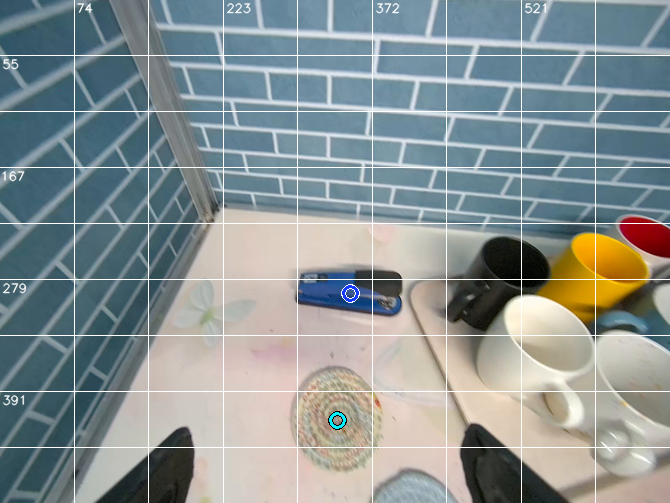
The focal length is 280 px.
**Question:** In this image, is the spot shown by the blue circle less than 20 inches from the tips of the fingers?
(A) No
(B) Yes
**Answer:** B

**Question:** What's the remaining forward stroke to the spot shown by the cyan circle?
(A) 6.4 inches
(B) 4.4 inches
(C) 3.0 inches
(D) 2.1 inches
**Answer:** A

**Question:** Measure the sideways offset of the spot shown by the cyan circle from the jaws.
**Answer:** right: 0.6 inches

